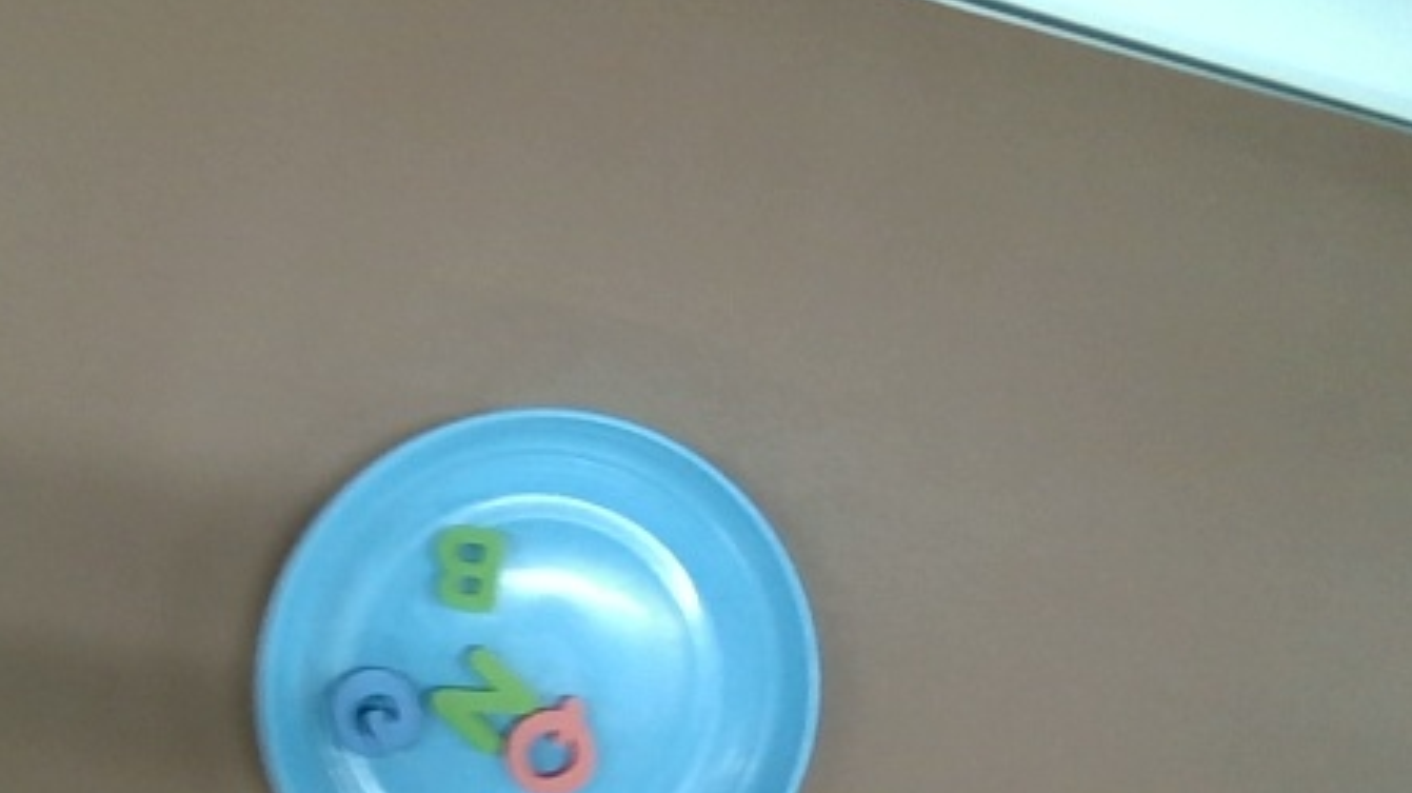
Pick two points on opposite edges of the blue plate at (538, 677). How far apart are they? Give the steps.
Real size ~ 19.8 cm
Edges: (257, 687), (816, 687)
Size in pixels = 816 - 257 = 559 px
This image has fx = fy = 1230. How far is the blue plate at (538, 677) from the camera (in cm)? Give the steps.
Distance = focal length * real size / size in pixels = 1230 * 19.8 / 559 = 43.6 cm
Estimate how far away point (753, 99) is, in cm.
45.5
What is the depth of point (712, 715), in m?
0.453
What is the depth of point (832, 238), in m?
0.459
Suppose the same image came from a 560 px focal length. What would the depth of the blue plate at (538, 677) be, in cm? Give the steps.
Distance = focal length * real size / size in pixels = 560 * 19.8 / 559 = 19.8 cm
